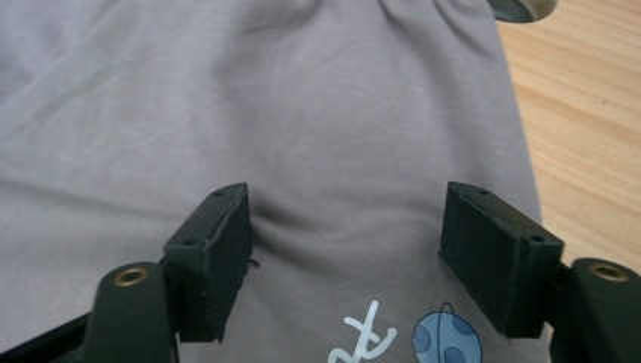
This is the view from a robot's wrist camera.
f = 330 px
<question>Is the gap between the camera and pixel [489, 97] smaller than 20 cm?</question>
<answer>Yes.</answer>
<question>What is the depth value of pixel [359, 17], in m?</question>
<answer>Roughly 0.16 m from the viewpoint.</answer>
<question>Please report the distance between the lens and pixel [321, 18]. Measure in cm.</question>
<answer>16 cm from the camera.</answer>
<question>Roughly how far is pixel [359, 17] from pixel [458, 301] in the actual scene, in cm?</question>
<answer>About 14 cm, straight-line.</answer>
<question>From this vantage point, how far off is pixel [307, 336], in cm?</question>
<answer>Looks like 9 cm.</answer>
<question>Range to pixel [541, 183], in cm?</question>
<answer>Maybe 12 cm.</answer>
